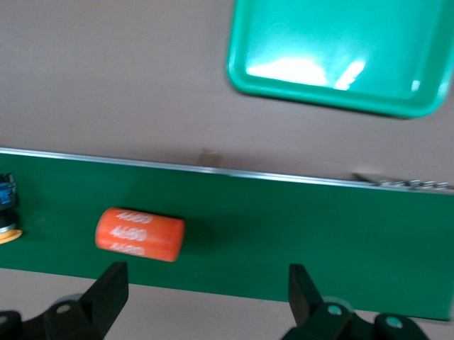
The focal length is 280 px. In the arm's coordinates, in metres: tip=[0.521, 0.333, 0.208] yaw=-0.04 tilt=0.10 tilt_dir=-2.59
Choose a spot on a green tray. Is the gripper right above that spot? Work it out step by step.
Green tray: at (374, 56)
Spot straight below the gripper: (228, 203)
Gap right in the picture ≈ 0.172 m
Gap up in the picture ≈ 0.166 m
Picture right, in the arm's axes = (cos(yaw), sin(yaw)) = (cos(-0.04), sin(-0.04)) = (0.999, -0.040)
Picture up, in the arm's axes = (-sin(yaw), cos(yaw)) = (0.040, 0.999)
Move = gap right * picture right + gap up * picture up = 0.172 * (0.999, -0.040) + 0.166 * (0.040, 0.999) = (0.178, 0.159) m
Goal = tip + move = (0.521, 0.333) + (0.178, 0.159) = (0.699, 0.492) m
Length of the move = sqrt(0.178^2 + 0.159^2) = 0.239 m
Lined up (within 0.02 m)? 0.239 >= 0.02, so no
